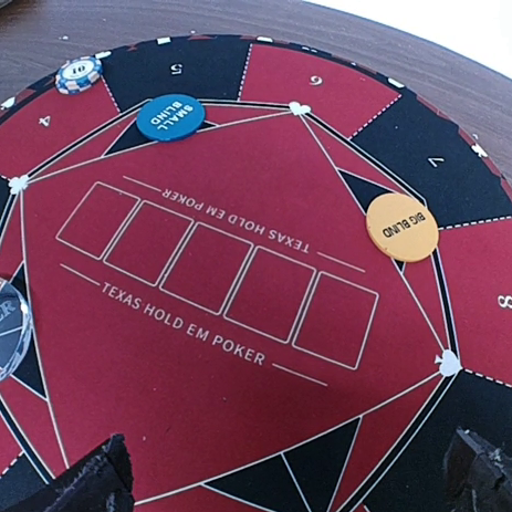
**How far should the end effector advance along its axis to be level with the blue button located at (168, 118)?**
Around 196 mm forward.

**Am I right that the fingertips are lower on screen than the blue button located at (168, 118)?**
Yes.

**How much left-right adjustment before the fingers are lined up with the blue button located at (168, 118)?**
My estimate is 84 mm left.

